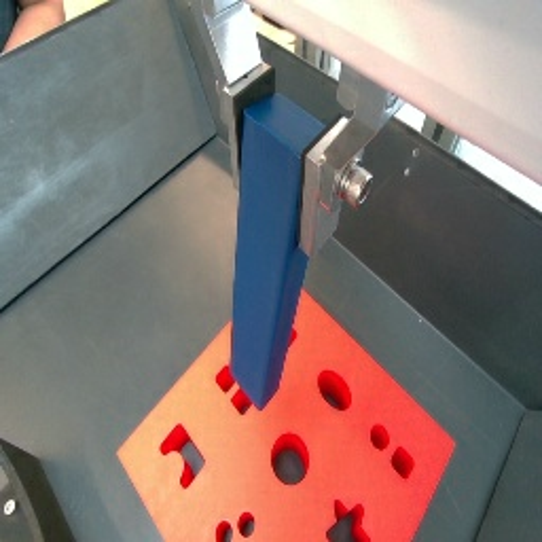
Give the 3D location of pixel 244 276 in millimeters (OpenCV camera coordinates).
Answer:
(-10, 2, 167)

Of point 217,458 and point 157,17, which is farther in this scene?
point 157,17

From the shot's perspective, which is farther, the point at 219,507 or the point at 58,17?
the point at 58,17

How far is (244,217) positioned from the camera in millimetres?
148

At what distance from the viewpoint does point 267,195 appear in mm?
132

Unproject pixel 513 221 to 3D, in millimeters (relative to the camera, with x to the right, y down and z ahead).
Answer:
(244, -37, 322)

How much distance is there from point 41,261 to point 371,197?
1.494ft

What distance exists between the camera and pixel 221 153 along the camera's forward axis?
0.567m

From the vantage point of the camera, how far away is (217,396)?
0.332 m

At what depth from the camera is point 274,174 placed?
0.408 ft

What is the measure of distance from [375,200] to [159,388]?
1.038ft

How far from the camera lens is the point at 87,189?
486mm

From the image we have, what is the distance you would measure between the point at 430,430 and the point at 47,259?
505 millimetres

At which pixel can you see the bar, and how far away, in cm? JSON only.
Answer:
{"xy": [265, 276], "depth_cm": 15.4}

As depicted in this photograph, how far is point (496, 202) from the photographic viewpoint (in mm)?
327

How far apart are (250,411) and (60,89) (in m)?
0.437

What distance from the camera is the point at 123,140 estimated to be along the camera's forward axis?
0.510 meters
